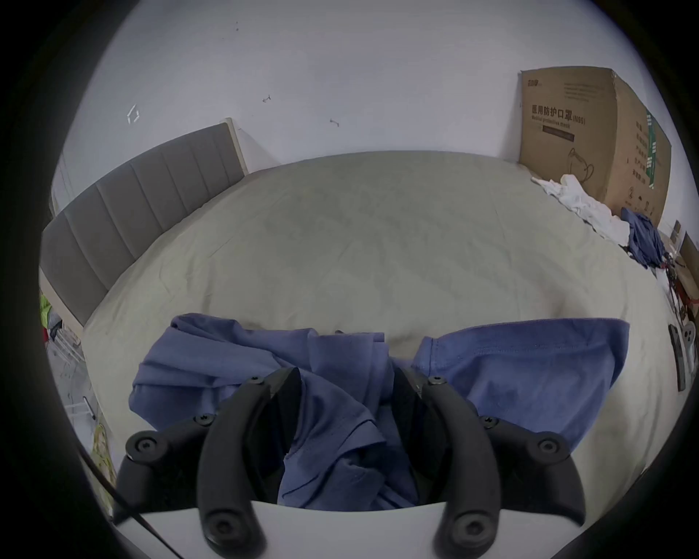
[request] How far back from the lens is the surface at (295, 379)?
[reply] I'd estimate 10.3 cm.
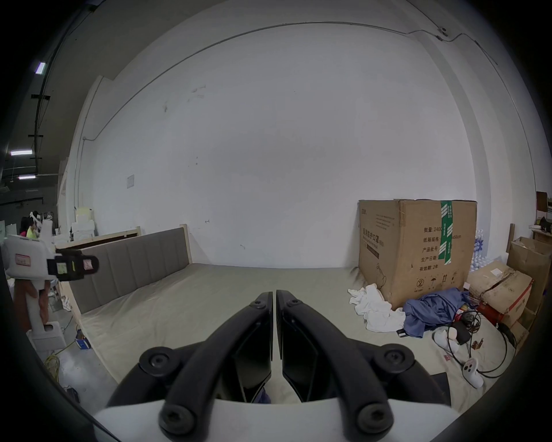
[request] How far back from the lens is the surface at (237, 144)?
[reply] I'd estimate 124.7 cm.
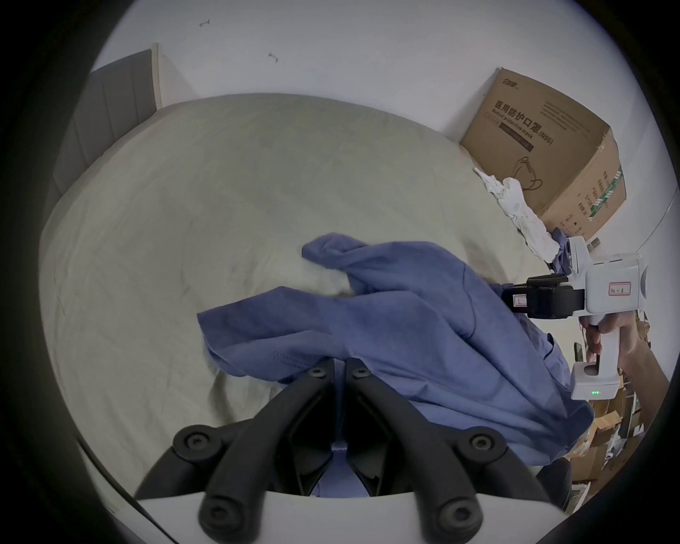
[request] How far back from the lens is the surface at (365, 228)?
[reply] I'd estimate 24.6 cm.
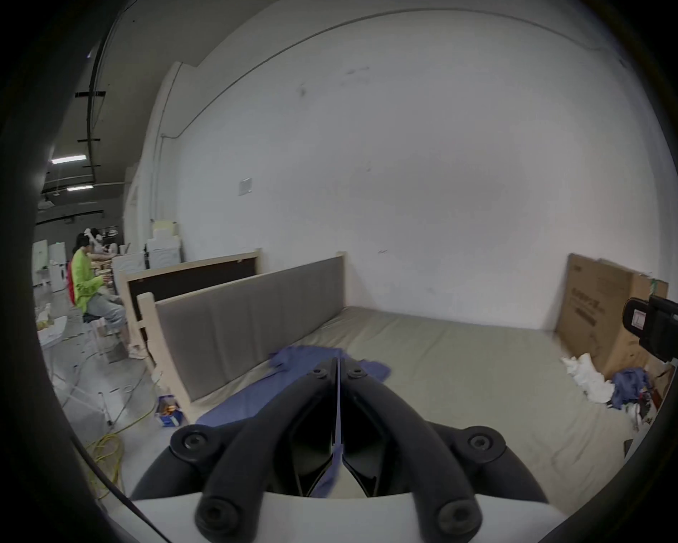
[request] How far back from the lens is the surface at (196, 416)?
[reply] I'd estimate 42.2 cm.
